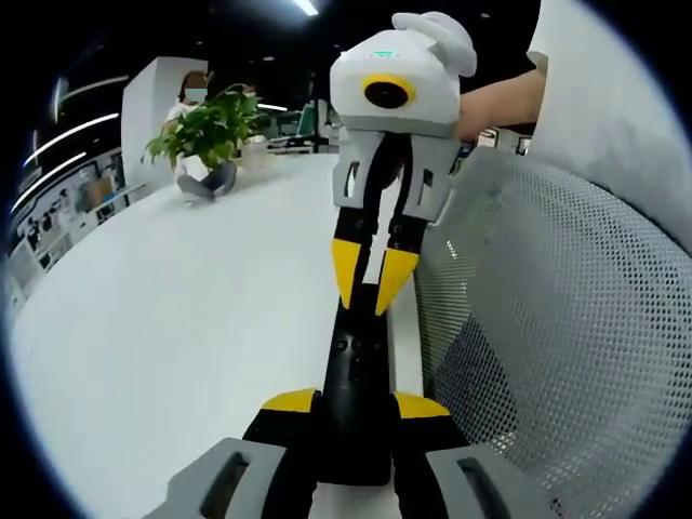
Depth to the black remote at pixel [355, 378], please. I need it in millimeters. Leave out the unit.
121
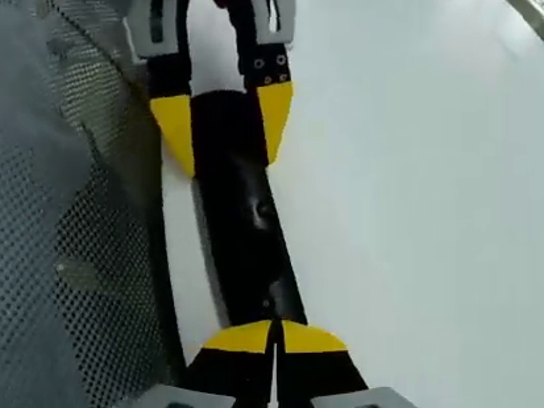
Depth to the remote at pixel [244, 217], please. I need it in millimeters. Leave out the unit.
137
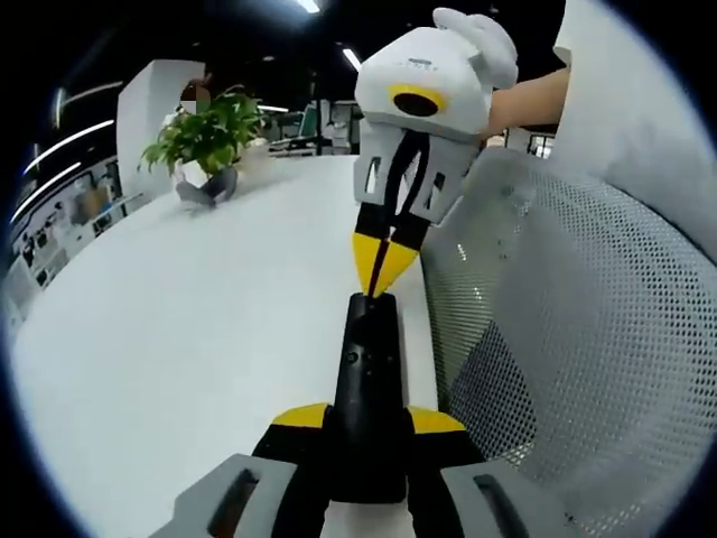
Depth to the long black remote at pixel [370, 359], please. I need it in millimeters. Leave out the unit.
126
